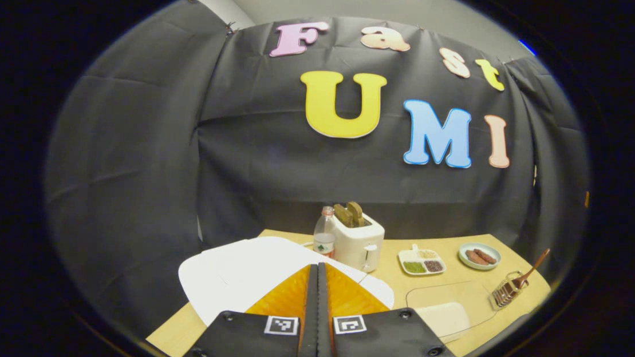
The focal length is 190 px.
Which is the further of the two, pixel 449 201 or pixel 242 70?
pixel 242 70

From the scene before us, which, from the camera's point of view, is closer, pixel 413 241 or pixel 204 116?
pixel 413 241

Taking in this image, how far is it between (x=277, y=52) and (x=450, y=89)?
2.903 feet

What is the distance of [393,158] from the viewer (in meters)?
0.691

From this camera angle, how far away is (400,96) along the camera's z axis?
2.161ft

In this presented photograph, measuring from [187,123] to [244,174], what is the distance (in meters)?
0.426

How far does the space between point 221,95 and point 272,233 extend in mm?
825

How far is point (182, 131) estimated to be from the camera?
2.179 feet

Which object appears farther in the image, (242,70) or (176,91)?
(242,70)

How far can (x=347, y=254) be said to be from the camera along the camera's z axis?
1.584 ft

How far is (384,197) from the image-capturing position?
28.09 inches

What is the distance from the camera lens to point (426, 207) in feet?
2.256

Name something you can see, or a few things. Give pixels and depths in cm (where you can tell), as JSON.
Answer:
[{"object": "divided seasoning tray", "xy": [421, 262], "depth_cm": 50.2}, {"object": "plastic bottle", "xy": [324, 239], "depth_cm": 51.4}, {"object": "white rice cooker", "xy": [242, 274]}, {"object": "white toaster", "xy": [358, 243], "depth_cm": 46.9}]

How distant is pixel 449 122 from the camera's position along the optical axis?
63.2cm

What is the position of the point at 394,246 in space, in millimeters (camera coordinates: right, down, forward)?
(319, 318, 661)

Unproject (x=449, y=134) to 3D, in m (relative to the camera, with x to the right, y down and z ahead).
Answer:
(0.584, -0.232, 0.639)

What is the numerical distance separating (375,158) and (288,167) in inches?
13.99

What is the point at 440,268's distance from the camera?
449 millimetres
